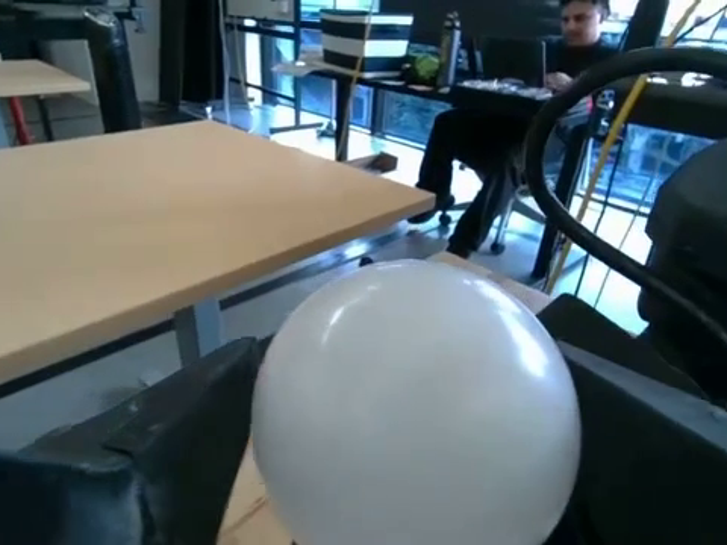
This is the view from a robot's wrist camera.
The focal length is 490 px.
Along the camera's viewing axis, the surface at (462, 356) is 3.1 inches out.
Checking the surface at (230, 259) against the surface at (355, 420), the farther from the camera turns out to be the surface at (230, 259).
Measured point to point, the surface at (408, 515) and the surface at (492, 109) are 80.1 inches apart.
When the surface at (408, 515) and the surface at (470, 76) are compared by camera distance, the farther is the surface at (470, 76).
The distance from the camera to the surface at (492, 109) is 76.0 inches.
